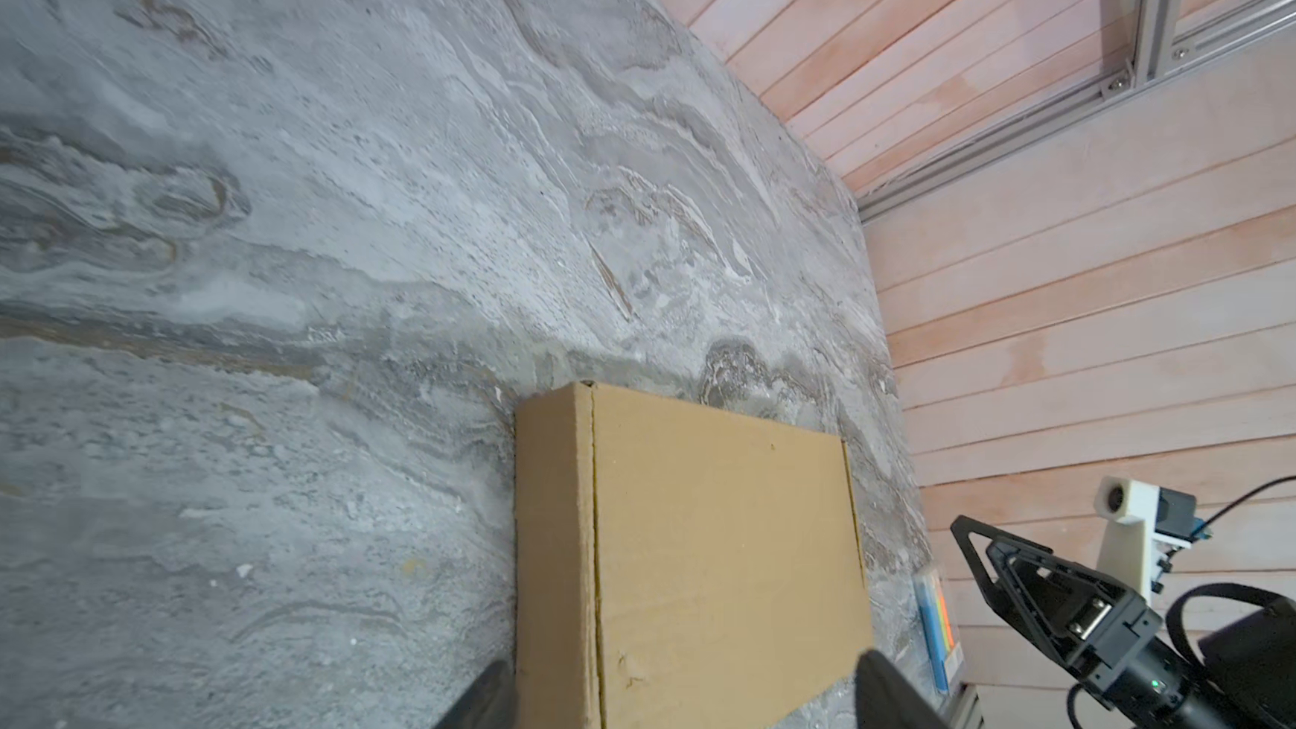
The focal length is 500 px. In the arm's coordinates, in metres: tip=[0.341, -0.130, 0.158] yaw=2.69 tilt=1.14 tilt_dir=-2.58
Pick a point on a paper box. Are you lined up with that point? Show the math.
Paper box: at (720, 555)
Going straight down, the gripper lands at: (372, 662)
Offset right in the picture ≈ 0.141 m
Offset up in the picture ≈ 0.043 m
Picture right, in the arm's axes = (cos(yaw), sin(yaw)) = (cos(2.69), sin(2.69)) = (-0.900, 0.436)
Picture up, in the arm's axes = (-sin(yaw), cos(yaw)) = (-0.436, -0.900)
Move = offset right * picture right + offset up * picture up = 0.141 * (-0.900, 0.436) + 0.043 * (-0.436, -0.900) = (-0.146, 0.023) m
Goal = tip + move = (0.341, -0.130) + (-0.146, 0.023) = (0.195, -0.107) m
Distance to move = sqrt((-0.146)^2 + 0.023^2) = 0.148 m
Lined up (within 0.02 m)? 0.148 >= 0.02, so no
